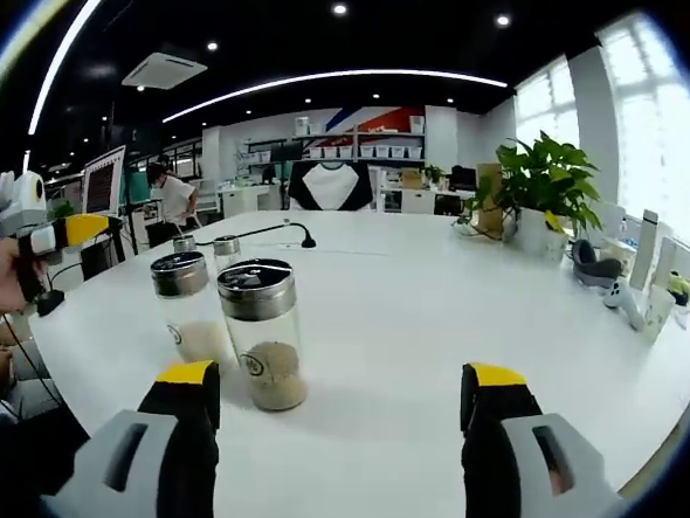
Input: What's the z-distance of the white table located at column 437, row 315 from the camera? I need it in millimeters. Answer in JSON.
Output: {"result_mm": 320}
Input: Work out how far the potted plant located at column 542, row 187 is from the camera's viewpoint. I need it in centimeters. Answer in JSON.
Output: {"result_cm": 48.4}
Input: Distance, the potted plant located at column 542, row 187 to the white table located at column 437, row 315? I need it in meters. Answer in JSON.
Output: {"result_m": 0.510}
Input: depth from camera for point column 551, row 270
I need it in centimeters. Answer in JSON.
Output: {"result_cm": 45.0}
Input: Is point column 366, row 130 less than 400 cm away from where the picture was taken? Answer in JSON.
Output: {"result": false}
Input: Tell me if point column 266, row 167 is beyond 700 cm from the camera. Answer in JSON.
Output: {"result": false}
